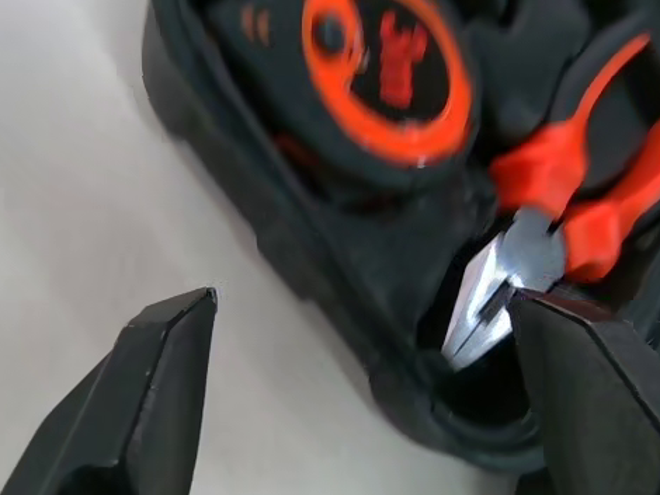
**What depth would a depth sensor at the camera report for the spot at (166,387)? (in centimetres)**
Approximately 7.0 cm.

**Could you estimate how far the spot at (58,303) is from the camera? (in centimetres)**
That's 11.2 cm.

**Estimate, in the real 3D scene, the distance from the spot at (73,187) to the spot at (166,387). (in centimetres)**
They're about 6.7 cm apart.

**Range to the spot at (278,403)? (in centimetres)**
I'd say 12.6 cm.

